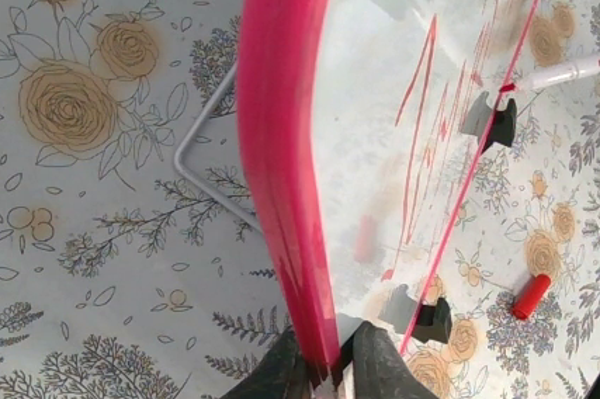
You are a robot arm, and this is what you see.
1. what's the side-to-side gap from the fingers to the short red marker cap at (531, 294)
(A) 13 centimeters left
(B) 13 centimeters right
B
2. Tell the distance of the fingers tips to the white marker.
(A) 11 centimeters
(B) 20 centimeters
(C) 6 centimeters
B
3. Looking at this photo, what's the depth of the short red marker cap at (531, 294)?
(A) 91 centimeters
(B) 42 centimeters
B
